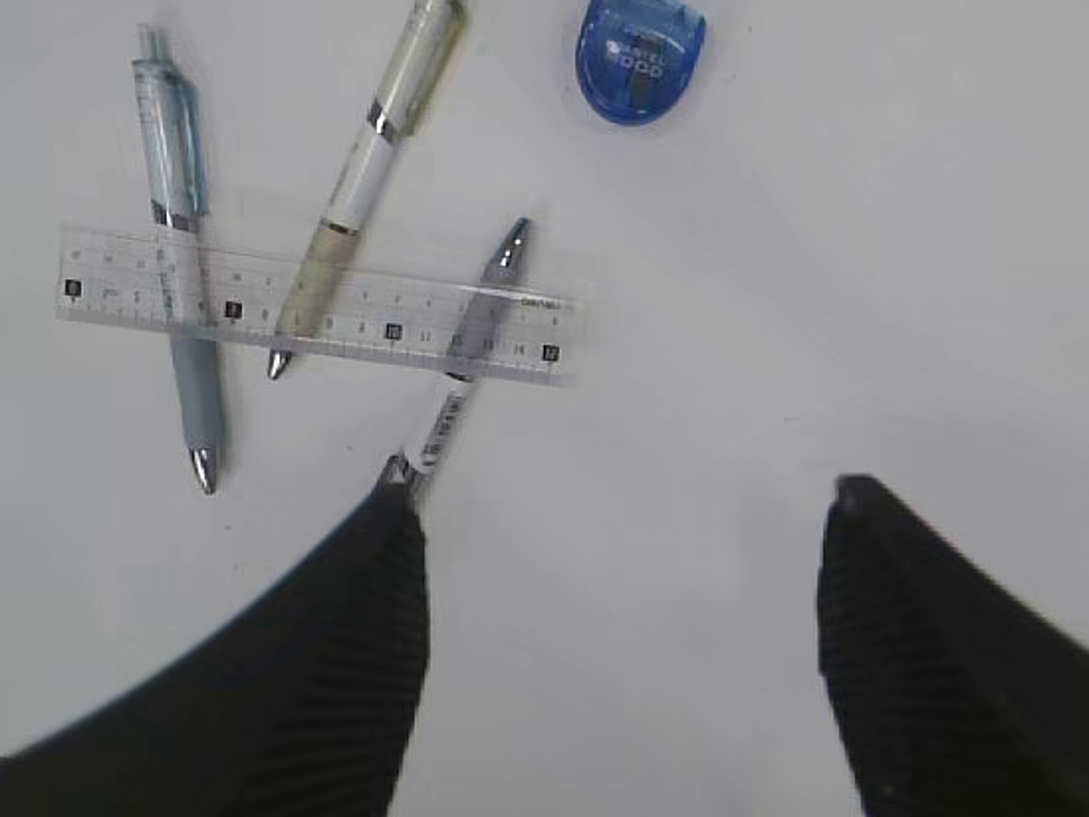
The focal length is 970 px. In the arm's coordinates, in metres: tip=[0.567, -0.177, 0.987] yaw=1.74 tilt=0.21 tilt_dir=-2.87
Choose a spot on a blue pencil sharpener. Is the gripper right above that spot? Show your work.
Blue pencil sharpener: pixel (639, 54)
Going straight down, the gripper lands at: (620, 249)
Error right in the picture ≈ 0.006 m
Error up in the picture ≈ 0.061 m
Picture right, in the arm's axes = (cos(yaw), sin(yaw)) = (cos(1.74), sin(1.74)) = (-0.168, 0.986)
Picture up, in the arm's axes = (-sin(yaw), cos(yaw)) = (-0.986, -0.168)
Move = error right * picture right + error up * picture up = 0.006 * (-0.168, 0.986) + 0.061 * (-0.986, -0.168) = (-0.061, -0.004) m
New position = tip + move = (0.567, -0.177) + (-0.061, -0.004) = (0.506, -0.181) m
Distance to move = sqrt((-0.061)^2 + (-0.004)^2) = 0.061 m
Lined up (within 0.02 m)? 0.061 >= 0.02, so no
